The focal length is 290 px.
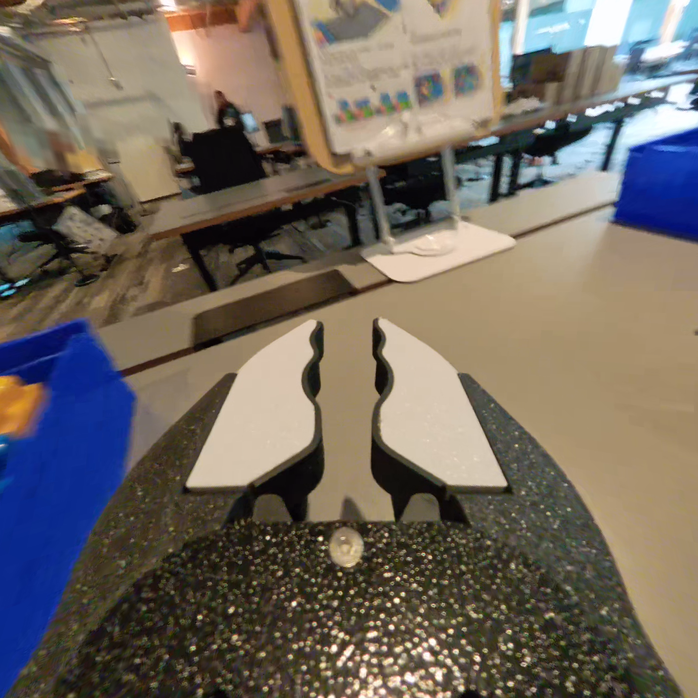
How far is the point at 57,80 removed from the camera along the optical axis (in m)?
4.82

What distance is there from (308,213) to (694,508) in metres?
1.80

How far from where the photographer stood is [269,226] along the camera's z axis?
181.6cm

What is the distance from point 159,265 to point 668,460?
12.882 ft

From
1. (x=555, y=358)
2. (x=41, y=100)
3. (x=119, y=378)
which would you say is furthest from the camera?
(x=41, y=100)

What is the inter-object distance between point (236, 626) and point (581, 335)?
1.213ft

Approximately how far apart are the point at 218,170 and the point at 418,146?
266.0 cm

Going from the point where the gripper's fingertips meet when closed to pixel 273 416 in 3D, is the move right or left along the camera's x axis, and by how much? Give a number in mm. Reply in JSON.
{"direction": "left", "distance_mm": 20}

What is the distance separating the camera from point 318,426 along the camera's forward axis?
7.6cm

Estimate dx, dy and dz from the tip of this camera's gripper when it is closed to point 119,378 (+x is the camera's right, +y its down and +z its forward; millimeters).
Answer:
(-247, 42, 171)

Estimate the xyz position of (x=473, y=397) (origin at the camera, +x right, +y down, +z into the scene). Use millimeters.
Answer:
(37, 15, 87)

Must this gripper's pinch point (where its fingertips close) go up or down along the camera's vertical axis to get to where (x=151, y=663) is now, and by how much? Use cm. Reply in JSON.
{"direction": "down", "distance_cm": 5.1}

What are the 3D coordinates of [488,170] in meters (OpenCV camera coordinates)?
(1.847, -2.361, 3.870)

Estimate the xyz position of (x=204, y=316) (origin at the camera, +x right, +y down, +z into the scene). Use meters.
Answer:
(-0.232, -0.052, 0.470)

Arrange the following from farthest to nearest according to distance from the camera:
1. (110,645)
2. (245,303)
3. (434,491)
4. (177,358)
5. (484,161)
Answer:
1. (484,161)
2. (245,303)
3. (177,358)
4. (434,491)
5. (110,645)

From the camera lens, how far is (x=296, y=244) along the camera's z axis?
3.00m

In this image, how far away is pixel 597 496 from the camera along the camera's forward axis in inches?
7.56

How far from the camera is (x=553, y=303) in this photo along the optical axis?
35.0 cm

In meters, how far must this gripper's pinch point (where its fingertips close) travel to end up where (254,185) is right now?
2.15

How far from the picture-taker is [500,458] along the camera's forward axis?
2.74 inches

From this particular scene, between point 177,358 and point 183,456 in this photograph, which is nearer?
point 183,456

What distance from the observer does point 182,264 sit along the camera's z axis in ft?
10.22

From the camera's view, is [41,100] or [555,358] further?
[41,100]

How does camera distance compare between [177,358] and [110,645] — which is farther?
[177,358]

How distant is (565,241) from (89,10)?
7.67 meters

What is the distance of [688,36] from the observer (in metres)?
4.04

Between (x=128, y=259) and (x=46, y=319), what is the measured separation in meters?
1.28
